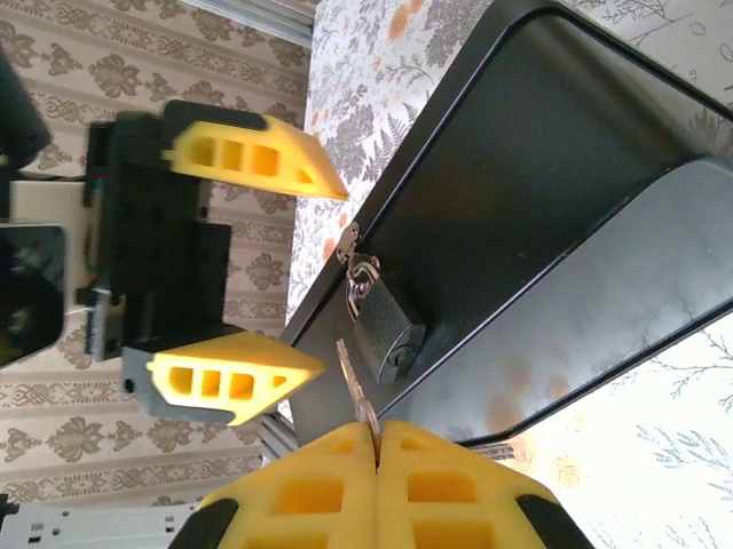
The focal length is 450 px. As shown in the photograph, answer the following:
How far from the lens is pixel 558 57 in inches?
5.16

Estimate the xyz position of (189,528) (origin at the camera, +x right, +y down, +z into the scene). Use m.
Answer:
(-0.023, 0.033, 0.058)

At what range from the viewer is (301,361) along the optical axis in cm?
18.1

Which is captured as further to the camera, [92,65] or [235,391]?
[92,65]

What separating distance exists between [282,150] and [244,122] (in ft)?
0.054

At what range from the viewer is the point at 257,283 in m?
0.816

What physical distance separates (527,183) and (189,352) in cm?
13.8

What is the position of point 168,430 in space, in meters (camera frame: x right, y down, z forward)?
(-0.336, 0.262, 0.742)

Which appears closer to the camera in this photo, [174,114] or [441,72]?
[174,114]

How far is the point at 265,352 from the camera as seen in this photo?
7.36 inches

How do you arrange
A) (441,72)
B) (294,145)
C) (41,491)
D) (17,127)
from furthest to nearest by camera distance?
(41,491) → (441,72) → (17,127) → (294,145)

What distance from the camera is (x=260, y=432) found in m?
0.822

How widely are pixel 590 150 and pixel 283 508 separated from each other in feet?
0.373

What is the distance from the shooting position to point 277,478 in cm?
6.9

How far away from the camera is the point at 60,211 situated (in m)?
0.166

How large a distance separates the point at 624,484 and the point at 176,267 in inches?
11.08

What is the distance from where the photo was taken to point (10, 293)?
127 mm

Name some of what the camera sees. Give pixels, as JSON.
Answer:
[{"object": "unheld padlock", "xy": [387, 329]}, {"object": "key", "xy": [353, 383]}]
